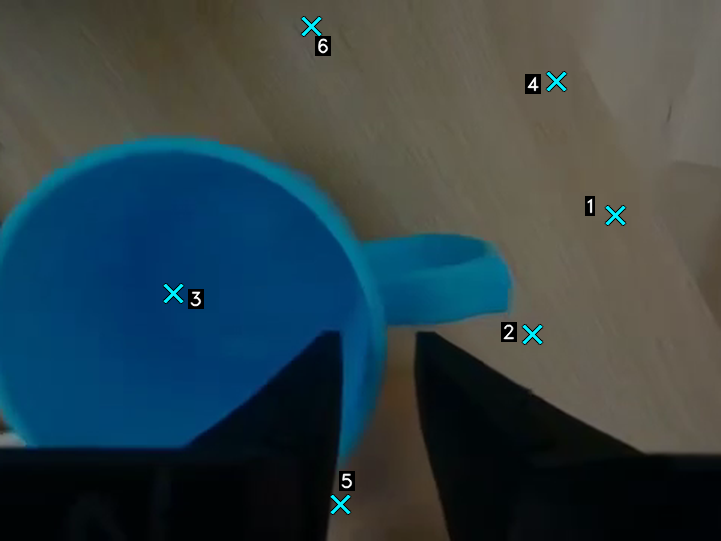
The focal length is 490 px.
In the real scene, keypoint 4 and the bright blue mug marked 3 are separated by 15.5 centimeters, point to point.
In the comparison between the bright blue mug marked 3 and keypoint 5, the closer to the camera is the bright blue mug marked 3.
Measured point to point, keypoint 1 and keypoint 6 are 13.6 centimeters apart.
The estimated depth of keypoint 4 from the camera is 18.3 centimeters.
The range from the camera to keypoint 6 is 17.7 centimeters.
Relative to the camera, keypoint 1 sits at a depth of 19.3 centimeters.
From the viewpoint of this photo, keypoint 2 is 20.2 centimeters away.
